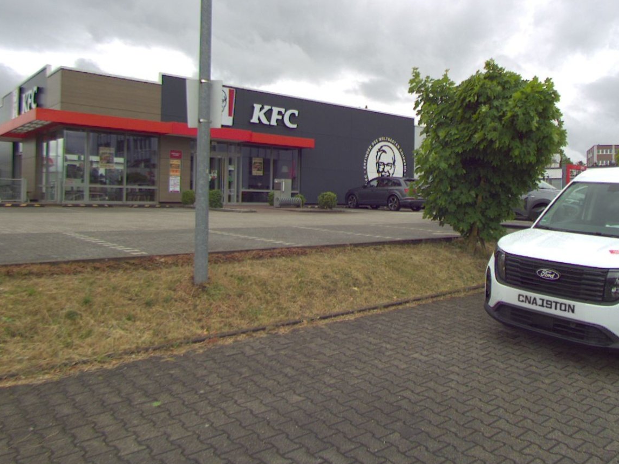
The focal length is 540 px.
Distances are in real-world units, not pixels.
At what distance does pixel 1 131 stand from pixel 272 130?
12293 mm

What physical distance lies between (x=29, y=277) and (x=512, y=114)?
6.31m

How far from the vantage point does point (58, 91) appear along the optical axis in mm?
21472

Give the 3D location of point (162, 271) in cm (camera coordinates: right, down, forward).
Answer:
(-159, 41, 600)

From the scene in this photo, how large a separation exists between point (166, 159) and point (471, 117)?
61.0 ft

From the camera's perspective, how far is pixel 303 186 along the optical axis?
29.0 m

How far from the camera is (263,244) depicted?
824cm

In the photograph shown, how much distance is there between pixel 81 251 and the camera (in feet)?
22.8

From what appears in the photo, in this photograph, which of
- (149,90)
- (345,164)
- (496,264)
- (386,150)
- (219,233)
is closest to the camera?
(496,264)

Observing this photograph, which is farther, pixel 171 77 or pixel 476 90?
pixel 171 77

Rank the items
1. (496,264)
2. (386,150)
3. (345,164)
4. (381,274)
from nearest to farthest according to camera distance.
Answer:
(496,264)
(381,274)
(345,164)
(386,150)

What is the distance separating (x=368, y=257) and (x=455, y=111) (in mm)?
2864

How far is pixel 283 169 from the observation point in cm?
2978

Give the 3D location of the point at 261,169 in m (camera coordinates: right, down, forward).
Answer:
(-2.41, -3.10, 27.41)

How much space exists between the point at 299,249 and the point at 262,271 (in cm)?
97

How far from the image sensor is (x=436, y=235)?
10622 mm

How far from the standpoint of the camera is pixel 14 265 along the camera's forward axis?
5300 millimetres

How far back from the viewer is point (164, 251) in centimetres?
714

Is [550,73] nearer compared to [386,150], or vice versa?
[550,73]

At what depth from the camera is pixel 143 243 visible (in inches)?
321

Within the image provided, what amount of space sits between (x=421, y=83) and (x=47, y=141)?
64.8 ft

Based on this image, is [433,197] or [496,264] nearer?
[496,264]

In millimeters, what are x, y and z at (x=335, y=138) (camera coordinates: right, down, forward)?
(1540, -5082, 30187)
